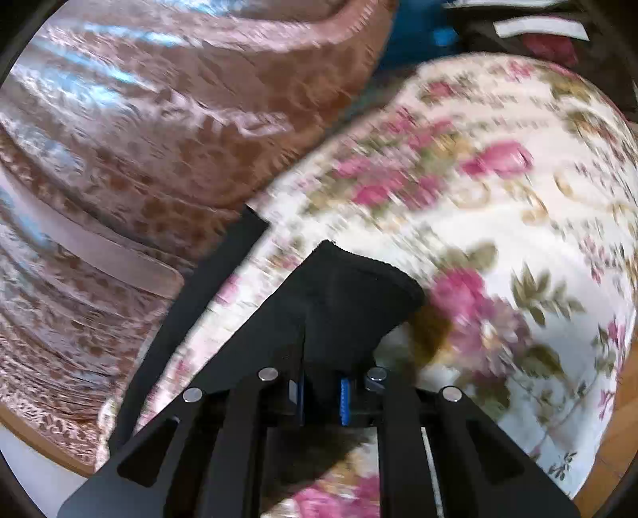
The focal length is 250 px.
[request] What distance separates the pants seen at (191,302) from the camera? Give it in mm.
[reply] about 390 millimetres
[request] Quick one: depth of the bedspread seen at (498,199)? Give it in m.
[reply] about 0.138 metres
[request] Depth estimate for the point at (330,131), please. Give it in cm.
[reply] about 43.1 centimetres
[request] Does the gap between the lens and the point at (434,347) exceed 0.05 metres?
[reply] yes
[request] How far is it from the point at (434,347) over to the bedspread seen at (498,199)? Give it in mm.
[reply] about 117 millimetres
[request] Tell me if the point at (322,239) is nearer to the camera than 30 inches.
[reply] yes
